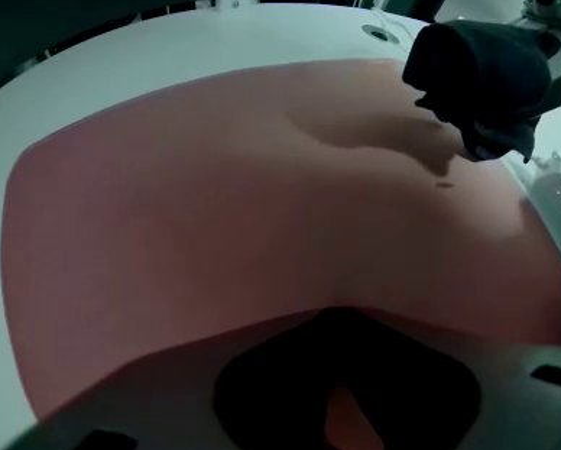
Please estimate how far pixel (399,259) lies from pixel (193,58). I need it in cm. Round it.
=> 25 cm.
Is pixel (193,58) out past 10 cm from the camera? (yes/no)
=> Yes.
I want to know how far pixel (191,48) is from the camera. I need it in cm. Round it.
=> 18 cm.
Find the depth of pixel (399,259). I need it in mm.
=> 125 mm.
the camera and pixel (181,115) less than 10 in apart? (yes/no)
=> Yes.
